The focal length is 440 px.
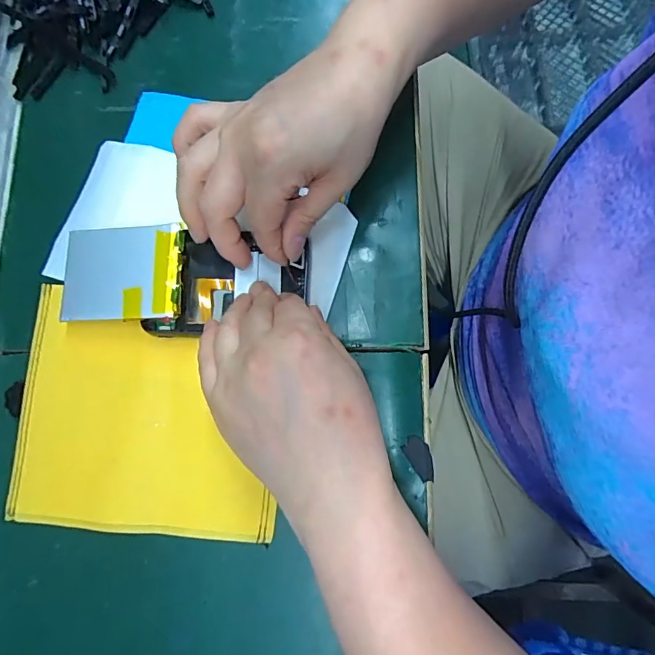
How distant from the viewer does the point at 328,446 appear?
20.1 cm

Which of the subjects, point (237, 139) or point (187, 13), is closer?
point (237, 139)

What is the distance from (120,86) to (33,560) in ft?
1.104

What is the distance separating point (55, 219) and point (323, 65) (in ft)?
0.764

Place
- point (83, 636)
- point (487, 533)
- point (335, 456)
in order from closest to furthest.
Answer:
point (335, 456)
point (83, 636)
point (487, 533)

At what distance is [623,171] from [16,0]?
0.456 metres

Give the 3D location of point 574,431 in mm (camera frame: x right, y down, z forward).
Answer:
(131, 55, 232)

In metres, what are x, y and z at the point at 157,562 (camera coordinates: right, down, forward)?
(-0.106, 0.146, 0.273)

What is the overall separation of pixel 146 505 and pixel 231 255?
166mm

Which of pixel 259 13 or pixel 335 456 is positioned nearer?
pixel 335 456

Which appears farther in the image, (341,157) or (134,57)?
(134,57)

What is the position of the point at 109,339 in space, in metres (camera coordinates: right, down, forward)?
(-0.146, 0.008, 0.294)

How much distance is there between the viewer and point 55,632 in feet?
0.893

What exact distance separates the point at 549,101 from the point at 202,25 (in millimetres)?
555

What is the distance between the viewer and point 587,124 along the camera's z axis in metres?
0.170

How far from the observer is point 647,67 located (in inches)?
6.03

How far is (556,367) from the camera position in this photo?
24.4 centimetres

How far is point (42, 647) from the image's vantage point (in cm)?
27.1

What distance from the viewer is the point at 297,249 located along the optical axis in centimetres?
26.9

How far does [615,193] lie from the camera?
21.8cm

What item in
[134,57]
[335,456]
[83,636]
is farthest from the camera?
[134,57]

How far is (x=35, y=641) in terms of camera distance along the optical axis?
27.2 cm

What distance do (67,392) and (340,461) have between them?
19.3 cm
